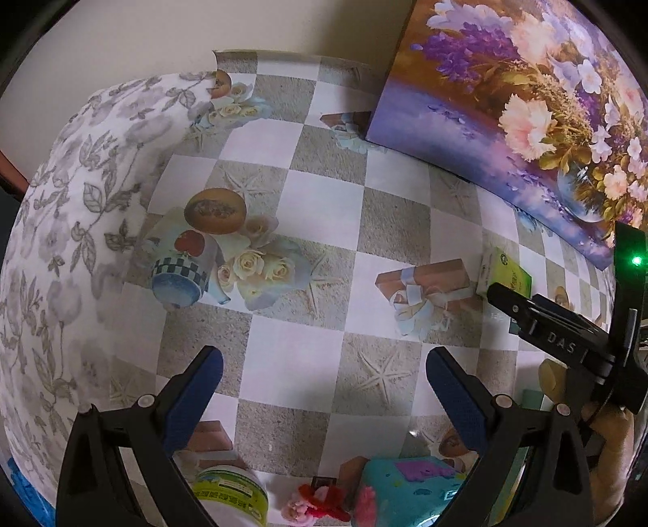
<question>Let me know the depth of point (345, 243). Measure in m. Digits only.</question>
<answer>0.190</answer>
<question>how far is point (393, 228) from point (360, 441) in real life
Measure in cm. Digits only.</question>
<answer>17.4</answer>
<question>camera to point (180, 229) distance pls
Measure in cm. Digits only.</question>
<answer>17.2</answer>
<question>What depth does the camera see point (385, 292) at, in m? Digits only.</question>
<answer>0.187</answer>
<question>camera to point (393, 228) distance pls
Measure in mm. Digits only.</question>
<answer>199</answer>
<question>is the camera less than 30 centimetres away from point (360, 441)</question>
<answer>Yes.</answer>
